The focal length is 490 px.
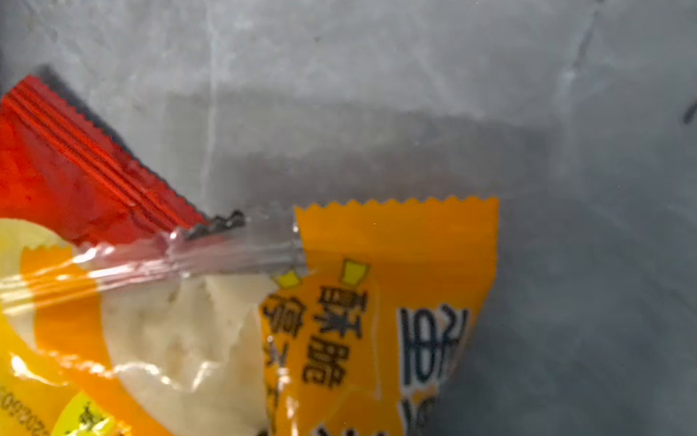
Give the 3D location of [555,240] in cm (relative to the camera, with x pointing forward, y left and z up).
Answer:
(8.6, -3.5, -0.3)

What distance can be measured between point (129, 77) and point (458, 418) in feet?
0.325

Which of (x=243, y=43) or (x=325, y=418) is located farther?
(x=243, y=43)

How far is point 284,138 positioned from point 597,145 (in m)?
0.057

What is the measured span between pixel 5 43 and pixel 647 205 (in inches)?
5.92

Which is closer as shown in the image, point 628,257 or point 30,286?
point 628,257

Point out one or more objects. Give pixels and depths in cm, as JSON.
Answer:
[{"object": "yellow circle", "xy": [33, 347], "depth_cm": 10.4}, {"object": "orange packet", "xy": [365, 362], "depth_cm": 7.3}]

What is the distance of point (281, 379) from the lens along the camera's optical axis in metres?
0.073

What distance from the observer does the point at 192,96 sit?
0.105 m

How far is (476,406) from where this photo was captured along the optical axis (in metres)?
0.097

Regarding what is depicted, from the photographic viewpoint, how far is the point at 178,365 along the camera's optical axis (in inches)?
3.60

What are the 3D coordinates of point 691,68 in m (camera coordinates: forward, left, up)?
(0.074, -0.051, 0.021)

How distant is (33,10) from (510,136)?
0.118 m

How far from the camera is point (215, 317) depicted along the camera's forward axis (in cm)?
8.9

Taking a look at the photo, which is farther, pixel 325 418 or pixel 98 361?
pixel 98 361

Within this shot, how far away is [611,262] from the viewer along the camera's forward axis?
84 millimetres

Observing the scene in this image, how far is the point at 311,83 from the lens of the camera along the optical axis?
0.095m

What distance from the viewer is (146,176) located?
0.367 ft
